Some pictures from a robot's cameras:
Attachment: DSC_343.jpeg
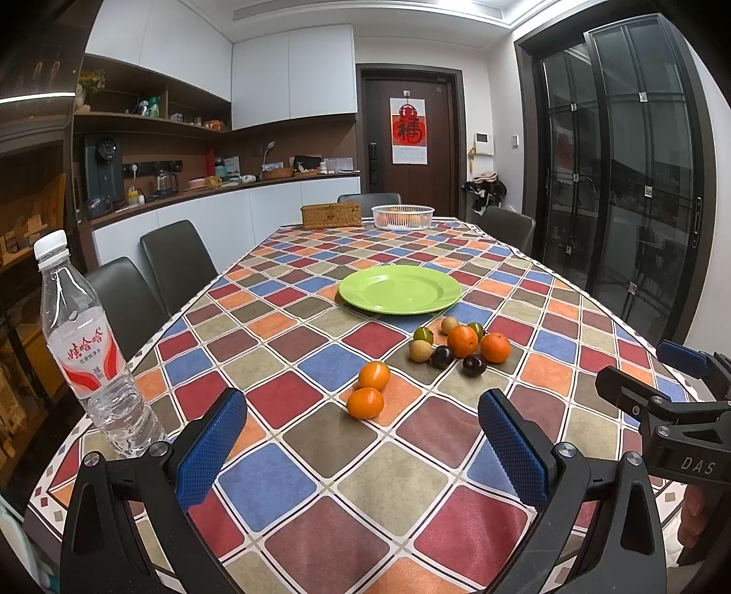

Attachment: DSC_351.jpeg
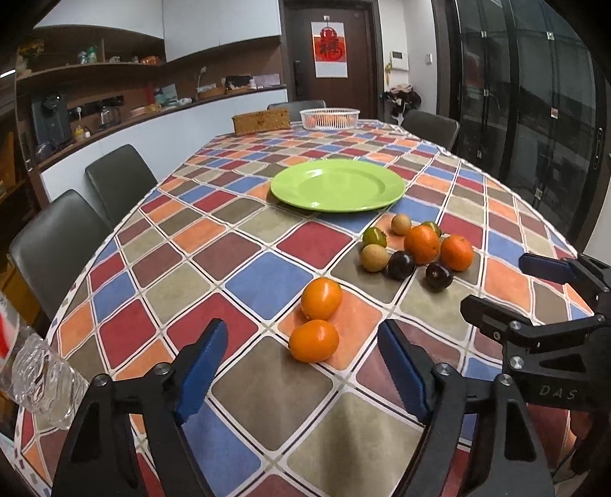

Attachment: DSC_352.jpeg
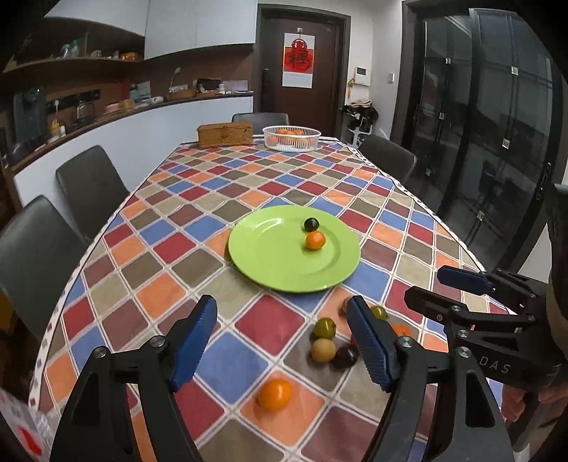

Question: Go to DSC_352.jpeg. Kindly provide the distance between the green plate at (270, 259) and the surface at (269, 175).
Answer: About 0.36m.

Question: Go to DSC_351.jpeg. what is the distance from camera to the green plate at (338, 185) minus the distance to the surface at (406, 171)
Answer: About -0.07m.

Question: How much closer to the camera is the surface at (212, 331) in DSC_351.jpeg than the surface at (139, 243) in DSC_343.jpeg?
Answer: 0.73m.

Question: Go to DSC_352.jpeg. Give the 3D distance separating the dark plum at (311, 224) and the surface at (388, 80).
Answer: About 2.08m.

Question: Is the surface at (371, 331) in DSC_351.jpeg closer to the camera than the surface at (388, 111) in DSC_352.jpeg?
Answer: Yes.

